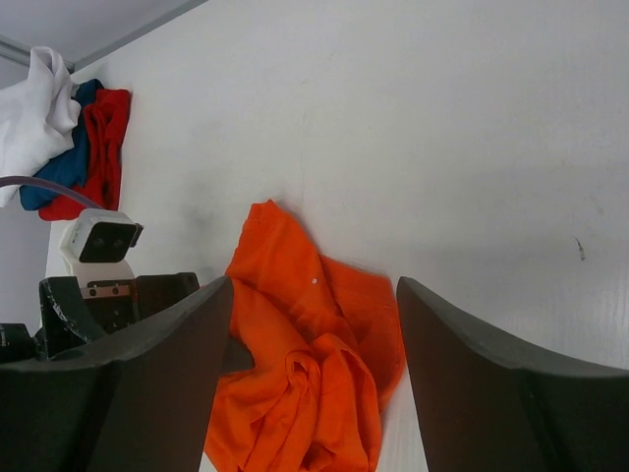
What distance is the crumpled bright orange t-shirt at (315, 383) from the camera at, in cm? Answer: 27.7
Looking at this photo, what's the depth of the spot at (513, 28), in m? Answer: 0.260
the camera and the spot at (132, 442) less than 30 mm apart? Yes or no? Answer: no
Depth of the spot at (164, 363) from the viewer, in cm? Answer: 8.5
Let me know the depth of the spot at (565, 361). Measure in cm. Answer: 7.0
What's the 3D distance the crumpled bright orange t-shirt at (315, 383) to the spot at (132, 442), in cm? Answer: 21.9
